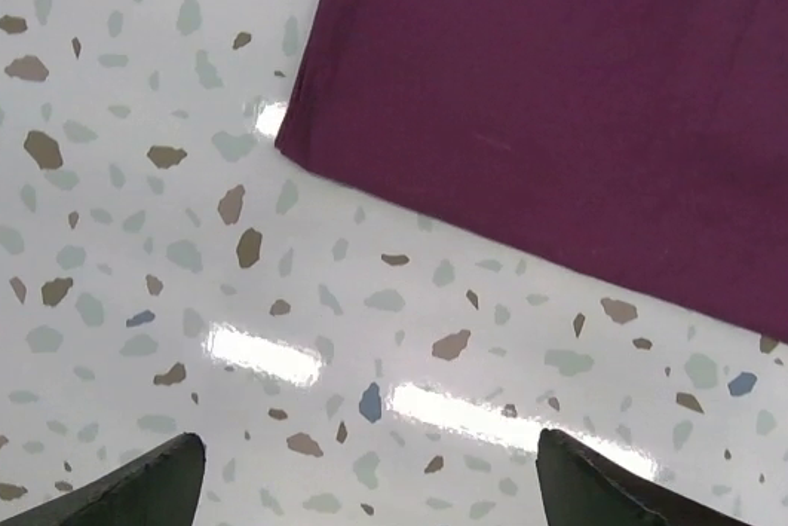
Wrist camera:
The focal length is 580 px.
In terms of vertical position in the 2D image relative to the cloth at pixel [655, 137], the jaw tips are further down.
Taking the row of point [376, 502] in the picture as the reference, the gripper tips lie above it.
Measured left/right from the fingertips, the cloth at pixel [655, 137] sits 13.3 cm right.
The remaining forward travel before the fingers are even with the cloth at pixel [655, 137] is 18.0 cm.
